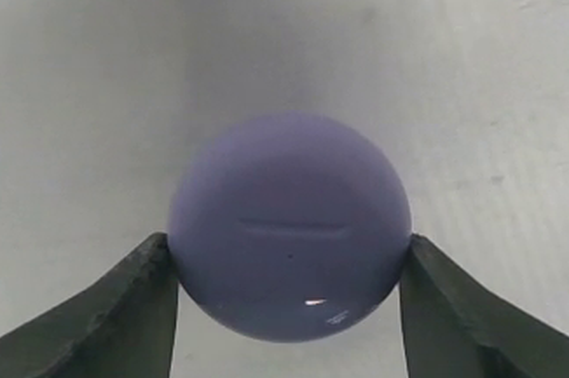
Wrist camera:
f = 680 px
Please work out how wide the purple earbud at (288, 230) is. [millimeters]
47
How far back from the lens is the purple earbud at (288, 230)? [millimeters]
128
